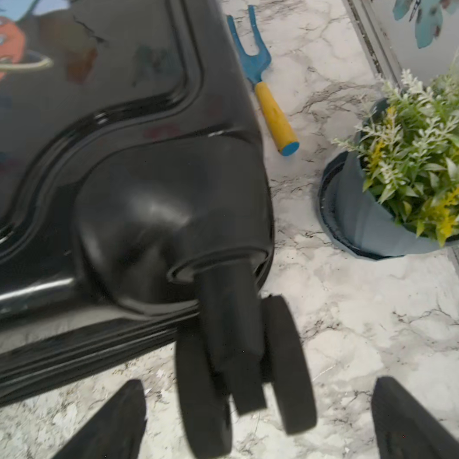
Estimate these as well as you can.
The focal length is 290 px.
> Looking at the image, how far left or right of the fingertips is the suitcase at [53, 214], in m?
Left: 0.072 metres
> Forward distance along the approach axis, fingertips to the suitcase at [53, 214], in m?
Approximately 0.034 metres
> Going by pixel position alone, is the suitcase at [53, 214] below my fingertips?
No
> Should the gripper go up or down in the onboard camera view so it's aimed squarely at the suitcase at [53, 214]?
Up
